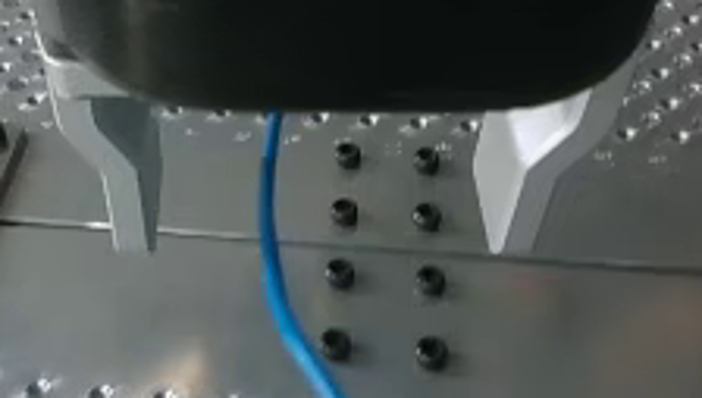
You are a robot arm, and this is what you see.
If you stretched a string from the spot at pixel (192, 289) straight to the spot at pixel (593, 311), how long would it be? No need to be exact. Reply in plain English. Close to 5 in.
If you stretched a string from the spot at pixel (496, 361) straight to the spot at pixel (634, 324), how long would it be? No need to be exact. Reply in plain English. Close to 2 in.
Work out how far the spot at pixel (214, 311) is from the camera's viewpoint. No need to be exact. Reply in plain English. Depth: 12 in.
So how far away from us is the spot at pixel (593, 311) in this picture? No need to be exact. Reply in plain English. It's roughly 13 in from the lens.
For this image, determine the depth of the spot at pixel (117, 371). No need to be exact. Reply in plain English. It's 12 in away.
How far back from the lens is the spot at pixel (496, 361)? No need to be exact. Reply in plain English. Maybe 12 in.
